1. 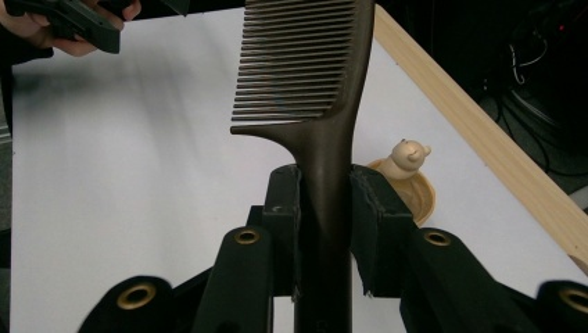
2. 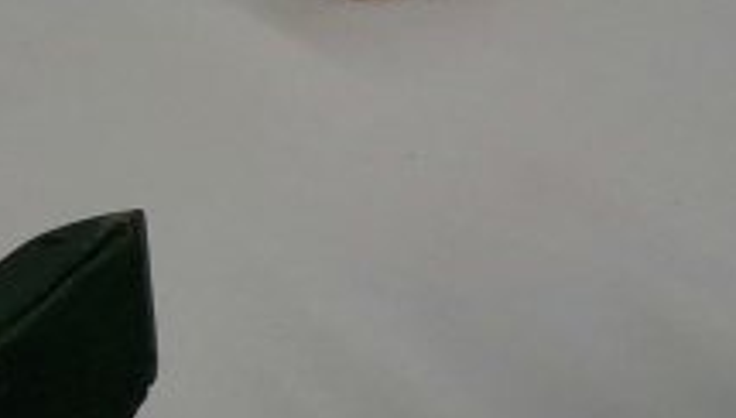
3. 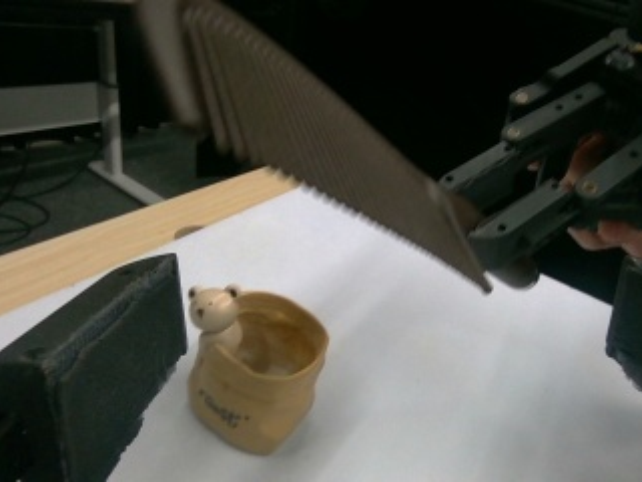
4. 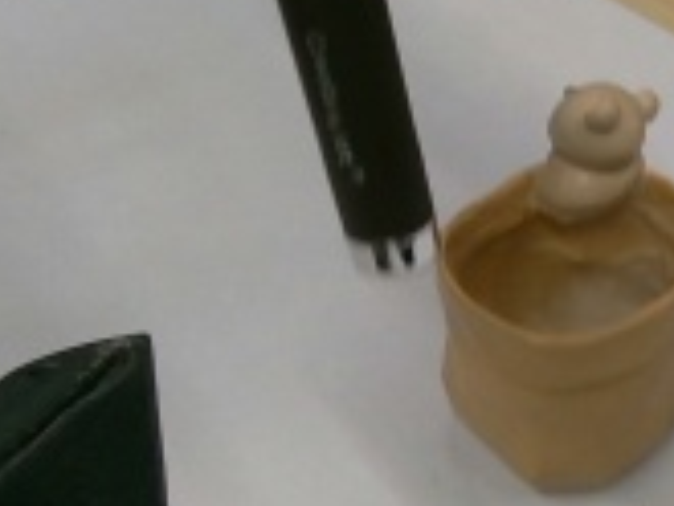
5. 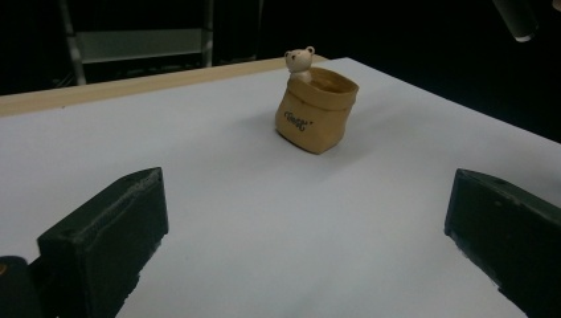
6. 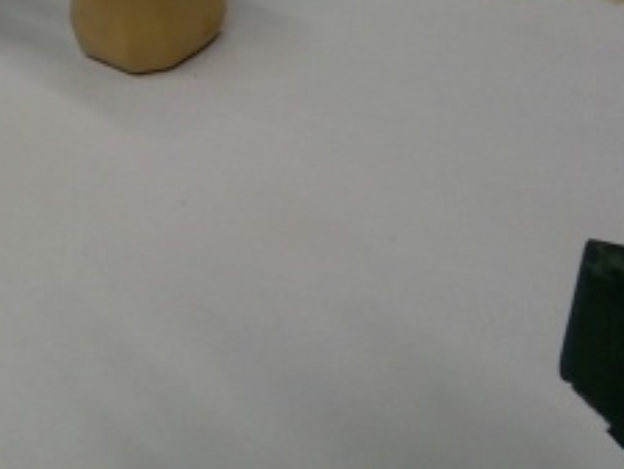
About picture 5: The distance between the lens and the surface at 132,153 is 0.282 metres.
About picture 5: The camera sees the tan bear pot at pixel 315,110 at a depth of 0.304 metres.
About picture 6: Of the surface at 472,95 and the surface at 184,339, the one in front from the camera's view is the surface at 184,339.
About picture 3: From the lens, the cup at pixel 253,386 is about 0.248 metres away.
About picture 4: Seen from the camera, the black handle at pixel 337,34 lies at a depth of 0.160 metres.
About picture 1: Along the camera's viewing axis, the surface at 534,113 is 1.508 metres out.
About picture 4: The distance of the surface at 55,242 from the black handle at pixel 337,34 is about 0.254 metres.
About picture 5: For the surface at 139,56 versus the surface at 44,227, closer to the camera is the surface at 44,227.
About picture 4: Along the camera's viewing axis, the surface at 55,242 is 0.386 metres out.
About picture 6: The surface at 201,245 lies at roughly 0.225 metres from the camera.
